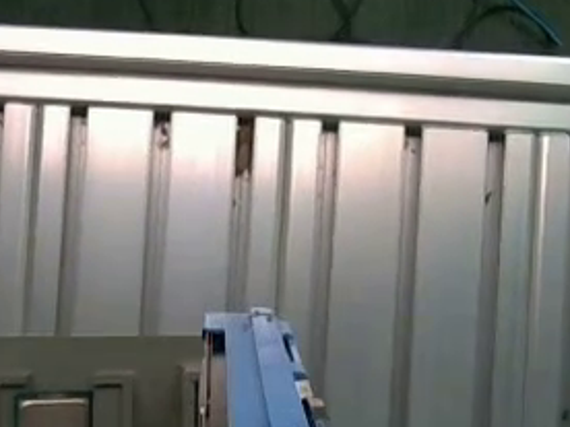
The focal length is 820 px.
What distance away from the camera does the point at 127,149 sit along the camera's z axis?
390 millimetres

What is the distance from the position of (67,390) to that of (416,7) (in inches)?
40.08

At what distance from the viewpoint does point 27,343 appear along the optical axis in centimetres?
36.2

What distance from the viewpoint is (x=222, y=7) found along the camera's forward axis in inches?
48.42

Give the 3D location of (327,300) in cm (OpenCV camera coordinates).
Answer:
(1.9, 4.2, 39.1)

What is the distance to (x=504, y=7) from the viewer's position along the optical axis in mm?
1276

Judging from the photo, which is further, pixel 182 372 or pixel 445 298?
pixel 445 298

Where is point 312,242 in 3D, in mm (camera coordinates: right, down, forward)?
(12, 14, 392)

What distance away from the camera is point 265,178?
39.4cm

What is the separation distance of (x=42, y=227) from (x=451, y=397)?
0.209 metres

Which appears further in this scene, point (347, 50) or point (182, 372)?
point (347, 50)

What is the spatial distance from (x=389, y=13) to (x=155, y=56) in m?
0.910

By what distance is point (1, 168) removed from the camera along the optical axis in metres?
0.384

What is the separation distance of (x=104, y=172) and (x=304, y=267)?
0.105m

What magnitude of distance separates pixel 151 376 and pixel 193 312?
0.036 meters

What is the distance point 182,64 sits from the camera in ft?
1.305

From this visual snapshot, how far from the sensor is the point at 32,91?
1.271 ft

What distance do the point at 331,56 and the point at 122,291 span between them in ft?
0.488

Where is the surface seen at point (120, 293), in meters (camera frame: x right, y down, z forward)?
(-0.077, 0.038, 0.379)

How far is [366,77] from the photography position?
0.406m
